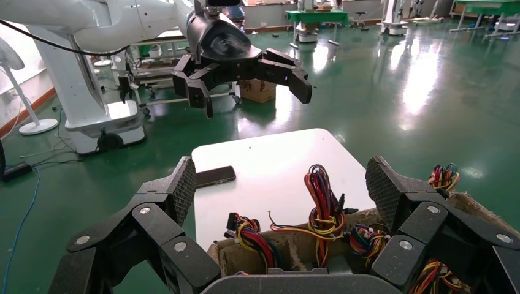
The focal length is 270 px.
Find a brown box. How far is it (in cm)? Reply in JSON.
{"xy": [257, 90], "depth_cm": 312.5}
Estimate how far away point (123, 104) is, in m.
2.43
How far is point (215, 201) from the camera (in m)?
0.81
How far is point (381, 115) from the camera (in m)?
2.93
